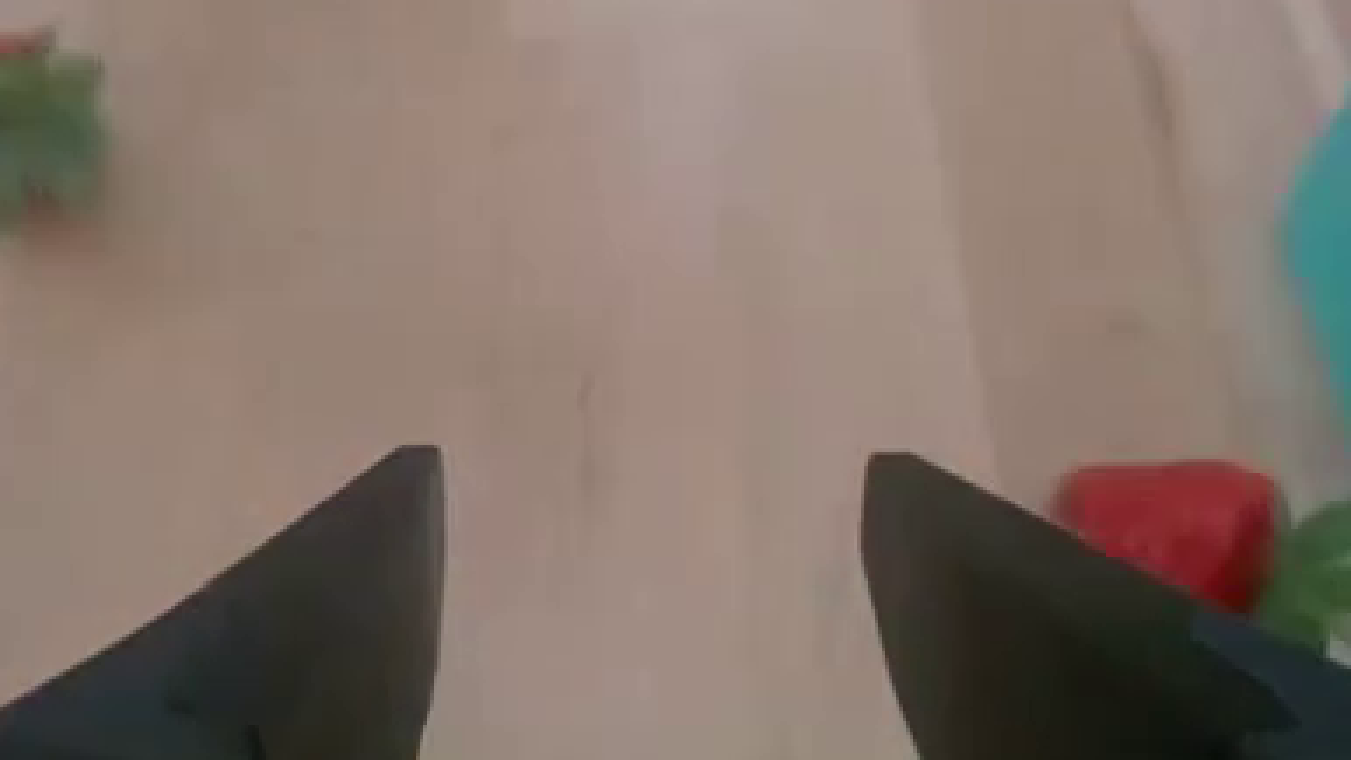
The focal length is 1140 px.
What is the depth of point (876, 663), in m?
0.192
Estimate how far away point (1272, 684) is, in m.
0.065
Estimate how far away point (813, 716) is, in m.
0.188
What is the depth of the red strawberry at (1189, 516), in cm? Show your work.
True size ≈ 3.2 cm
Edge pixels: (1084, 467), (1268, 553)
Apparent size = √((1268 - 1084)² + (553 - 467)²) = 203 px
Depth = focal length · true size / apparent size = 1140 · 3.2 / 203 = 18.0 cm
